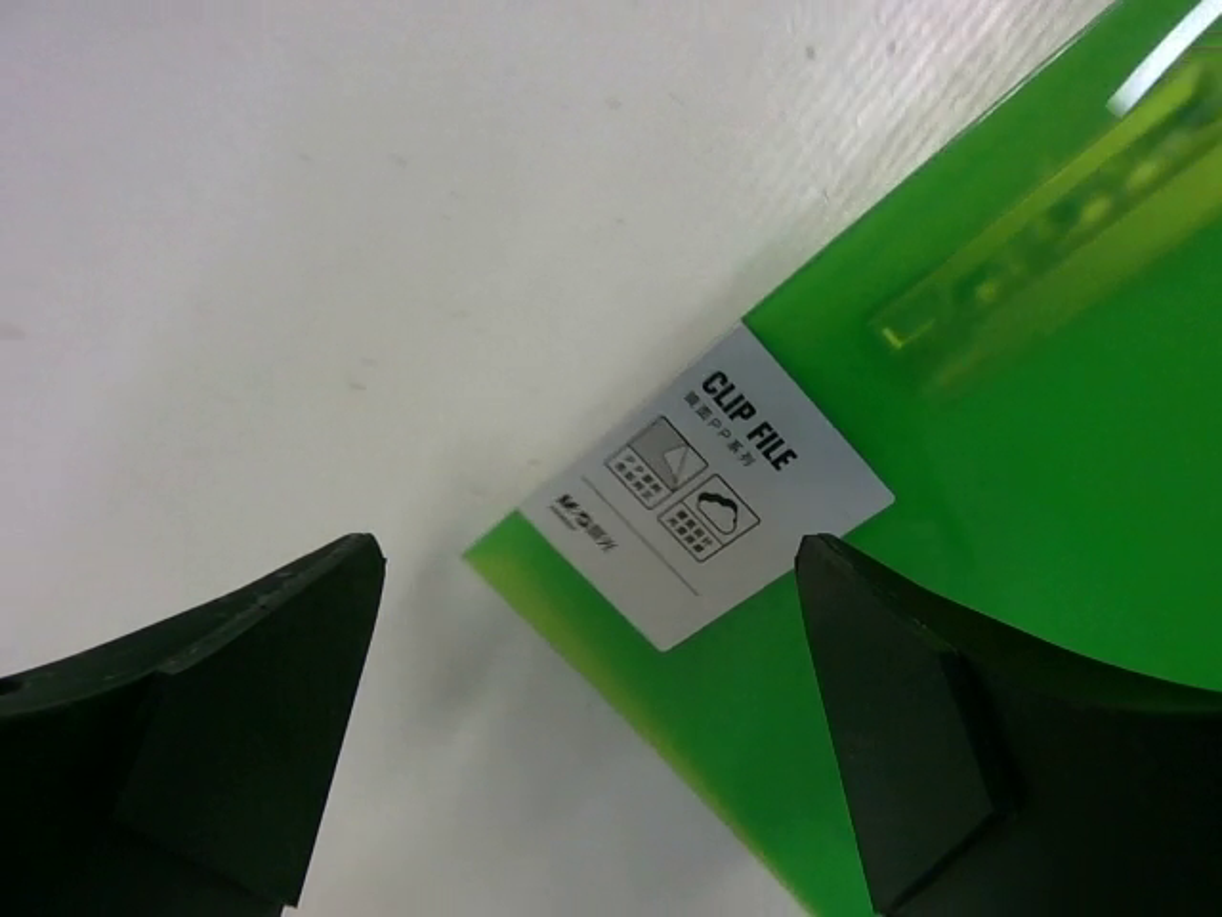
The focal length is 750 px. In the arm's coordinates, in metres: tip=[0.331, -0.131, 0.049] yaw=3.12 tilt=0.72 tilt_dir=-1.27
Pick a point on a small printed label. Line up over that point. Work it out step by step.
Small printed label: at (694, 505)
Going straight down, the gripper lands at: (643, 495)
Offset right in the image ≈ 0.016 m
Offset up in the image ≈ 0.001 m
Image right, in the arm's axes = (cos(yaw), sin(yaw)) = (cos(3.12), sin(3.12)) = (-1.000, 0.022)
Image up, in the arm's axes = (-sin(yaw), cos(yaw)) = (-0.022, -1.000)
Move = offset right * image right + offset up * image up = 0.016 * (-1.000, 0.022) + 0.001 * (-0.022, -1.000) = (-0.016, -0.001) m
New position = tip + move = (0.331, -0.131) + (-0.016, -0.001) = (0.315, -0.132) m
Length of the move = sqrt((-0.016)^2 + (-0.001)^2) = 0.016 m
Already lined up (within 0.02 m)? 0.016 < 0.02, so yes
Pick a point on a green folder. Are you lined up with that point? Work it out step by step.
Green folder: at (1007, 335)
Going straight down, the gripper lands at: (643, 495)
Offset right in the image ≈ 0.082 m
Offset up in the image ≈ 0.041 m
Image right, in the arm's axes = (cos(yaw), sin(yaw)) = (cos(3.12), sin(3.12)) = (-1.000, 0.022)
Image up, in the arm's axes = (-sin(yaw), cos(yaw)) = (-0.022, -1.000)
Move = offset right * image right + offset up * image up = 0.082 * (-1.000, 0.022) + 0.041 * (-0.022, -1.000) = (-0.083, -0.039) m
New position = tip + move = (0.331, -0.131) + (-0.083, -0.039) = (0.248, -0.170) m
Length of the move = sqrt((-0.083)^2 + (-0.039)^2) = 0.092 m
Lined up (within 0.02 m)? 0.092 >= 0.02, so no
